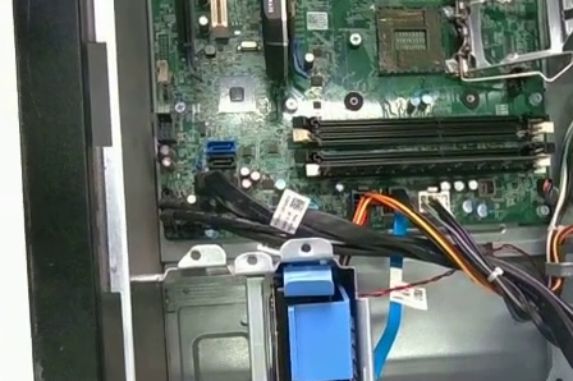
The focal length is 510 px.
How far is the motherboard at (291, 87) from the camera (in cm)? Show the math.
Real span ~ 24.2 cm
Edge pixels: (155, 87), (544, 87)
Apparent span = 544 - 155 = 389 px
Distance = focal length * real span / apparent span = 510 * 24.2 / 389 = 31.7 cm
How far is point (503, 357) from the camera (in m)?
0.338
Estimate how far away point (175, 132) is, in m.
0.297
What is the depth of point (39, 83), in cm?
14.6
